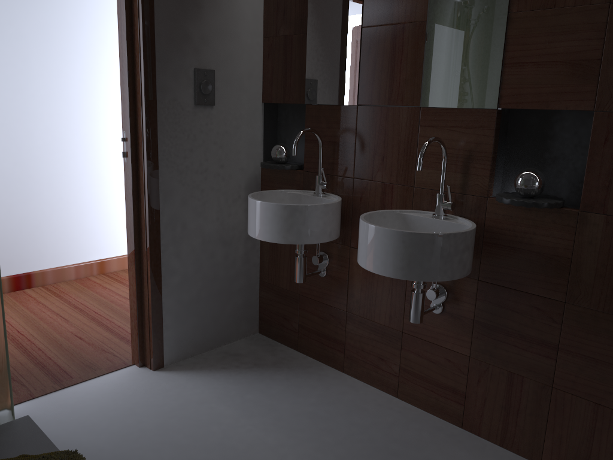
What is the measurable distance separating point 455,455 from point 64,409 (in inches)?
62.0

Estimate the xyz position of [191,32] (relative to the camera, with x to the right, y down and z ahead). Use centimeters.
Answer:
(-51, -88, 237)

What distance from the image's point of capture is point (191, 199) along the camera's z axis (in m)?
2.53

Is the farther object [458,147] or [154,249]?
[154,249]

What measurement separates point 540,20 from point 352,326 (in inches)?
58.1

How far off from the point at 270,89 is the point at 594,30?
58.8 inches

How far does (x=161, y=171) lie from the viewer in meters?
2.38

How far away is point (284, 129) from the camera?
2806 millimetres

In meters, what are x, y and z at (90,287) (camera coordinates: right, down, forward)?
(-1.48, 0.40, 3.64)

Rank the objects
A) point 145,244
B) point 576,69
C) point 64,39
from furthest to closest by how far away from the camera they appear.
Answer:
1. point 64,39
2. point 145,244
3. point 576,69

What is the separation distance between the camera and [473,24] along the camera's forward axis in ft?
6.21

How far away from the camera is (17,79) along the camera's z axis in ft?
10.9

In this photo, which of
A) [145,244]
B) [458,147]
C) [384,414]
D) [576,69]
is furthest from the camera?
[145,244]

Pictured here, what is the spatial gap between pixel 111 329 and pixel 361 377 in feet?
4.73

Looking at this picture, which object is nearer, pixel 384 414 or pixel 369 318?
pixel 384 414

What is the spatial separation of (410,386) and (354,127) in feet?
3.79

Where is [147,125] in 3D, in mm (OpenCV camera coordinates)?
(-687, -451, 2293)

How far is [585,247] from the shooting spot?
174 cm

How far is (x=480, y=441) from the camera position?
209cm

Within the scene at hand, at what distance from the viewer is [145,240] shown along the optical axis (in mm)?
2414

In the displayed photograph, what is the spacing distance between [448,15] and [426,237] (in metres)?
0.85

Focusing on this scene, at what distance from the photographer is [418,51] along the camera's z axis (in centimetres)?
207

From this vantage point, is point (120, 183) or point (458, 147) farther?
point (120, 183)
